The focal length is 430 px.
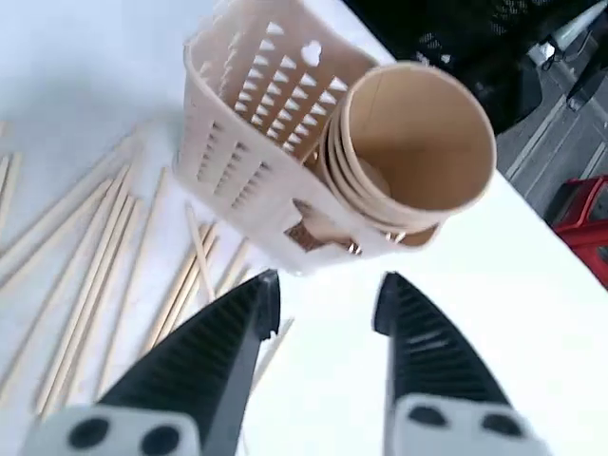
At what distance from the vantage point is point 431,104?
22.7 cm

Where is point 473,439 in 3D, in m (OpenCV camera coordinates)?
(0.029, 0.036, 0.072)

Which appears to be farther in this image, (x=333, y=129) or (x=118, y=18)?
(x=118, y=18)

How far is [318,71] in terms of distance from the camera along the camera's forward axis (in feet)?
0.843

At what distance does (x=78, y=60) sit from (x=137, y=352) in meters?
0.232

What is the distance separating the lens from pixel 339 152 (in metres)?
0.197

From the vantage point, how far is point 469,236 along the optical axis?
41.7 centimetres

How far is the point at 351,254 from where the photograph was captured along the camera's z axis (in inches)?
10.23

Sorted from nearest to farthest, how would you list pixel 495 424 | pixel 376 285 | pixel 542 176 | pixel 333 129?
1. pixel 495 424
2. pixel 333 129
3. pixel 376 285
4. pixel 542 176

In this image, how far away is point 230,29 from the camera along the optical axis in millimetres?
236

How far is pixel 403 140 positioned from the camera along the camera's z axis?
256 millimetres

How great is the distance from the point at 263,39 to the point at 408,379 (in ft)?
0.721

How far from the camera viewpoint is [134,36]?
0.362m

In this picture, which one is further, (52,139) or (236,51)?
(52,139)

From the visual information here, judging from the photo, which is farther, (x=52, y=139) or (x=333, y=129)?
(x=52, y=139)

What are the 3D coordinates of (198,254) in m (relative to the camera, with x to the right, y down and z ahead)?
(-0.078, 0.025, 0.334)

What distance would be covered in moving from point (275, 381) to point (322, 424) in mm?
50

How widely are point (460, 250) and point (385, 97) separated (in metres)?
0.230

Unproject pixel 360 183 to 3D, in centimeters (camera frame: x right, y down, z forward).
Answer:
(2.8, -1.7, 19.3)

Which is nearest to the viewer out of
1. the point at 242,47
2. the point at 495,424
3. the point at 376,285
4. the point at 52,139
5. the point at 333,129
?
the point at 495,424

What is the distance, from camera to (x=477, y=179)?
8.42 inches

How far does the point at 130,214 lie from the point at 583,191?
5.029 feet

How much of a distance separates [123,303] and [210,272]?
0.064m
